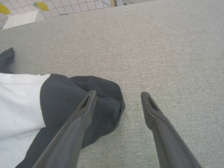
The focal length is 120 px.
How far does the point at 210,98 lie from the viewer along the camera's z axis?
0.160 metres

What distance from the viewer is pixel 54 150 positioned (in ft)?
0.185

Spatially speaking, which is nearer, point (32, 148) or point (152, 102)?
point (152, 102)

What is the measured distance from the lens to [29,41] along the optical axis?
255mm

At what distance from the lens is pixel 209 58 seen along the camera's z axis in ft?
0.616

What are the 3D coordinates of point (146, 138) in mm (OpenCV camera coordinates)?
(45, 70, 148)

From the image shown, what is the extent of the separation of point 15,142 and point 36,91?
9.5 centimetres

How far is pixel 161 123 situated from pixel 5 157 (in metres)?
0.211

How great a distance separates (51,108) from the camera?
12.6cm

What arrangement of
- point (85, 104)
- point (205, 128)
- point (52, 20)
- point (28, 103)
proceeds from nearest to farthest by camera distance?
point (85, 104), point (28, 103), point (205, 128), point (52, 20)

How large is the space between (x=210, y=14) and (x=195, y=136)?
0.263 meters

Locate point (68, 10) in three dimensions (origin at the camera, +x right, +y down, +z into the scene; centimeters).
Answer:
(-27.9, -47.3, 73.7)

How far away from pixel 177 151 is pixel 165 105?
4.48 inches

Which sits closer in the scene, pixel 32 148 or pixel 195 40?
pixel 32 148

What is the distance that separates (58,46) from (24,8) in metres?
0.752

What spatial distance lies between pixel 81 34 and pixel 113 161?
23.3cm

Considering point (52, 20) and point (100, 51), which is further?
point (52, 20)

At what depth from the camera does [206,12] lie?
240 millimetres

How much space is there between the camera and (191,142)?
0.141 m

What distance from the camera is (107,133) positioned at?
150 millimetres

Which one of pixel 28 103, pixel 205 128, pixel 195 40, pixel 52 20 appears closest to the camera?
pixel 28 103

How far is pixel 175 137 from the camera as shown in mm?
63

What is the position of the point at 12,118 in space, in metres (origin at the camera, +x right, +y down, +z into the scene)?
(-0.115, 0.040, 0.133)
